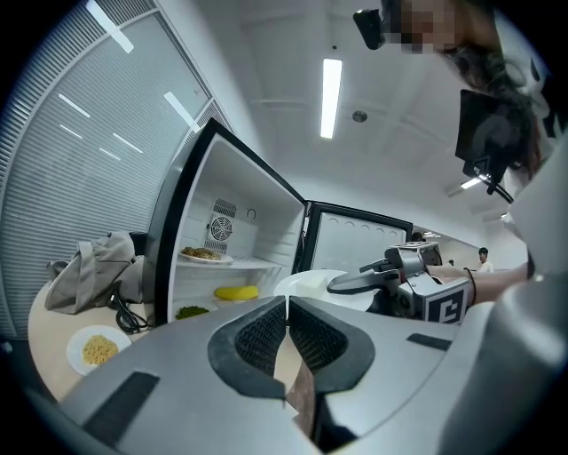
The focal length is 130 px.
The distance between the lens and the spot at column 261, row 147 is 2426 millimeters.
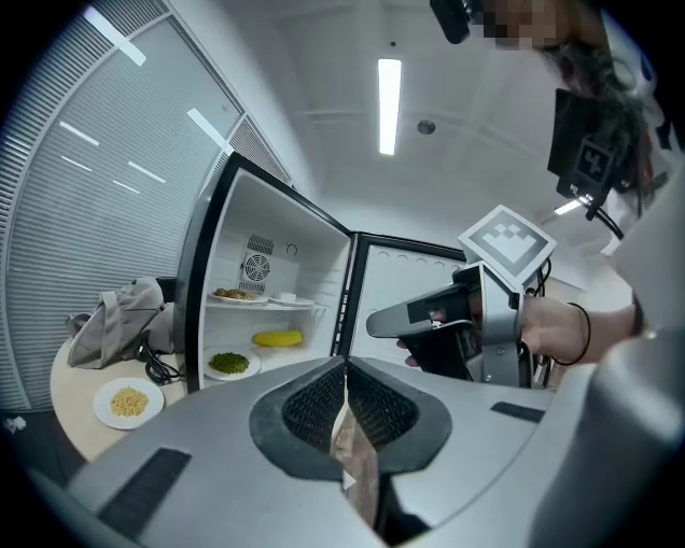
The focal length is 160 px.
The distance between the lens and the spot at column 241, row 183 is 247 millimeters.
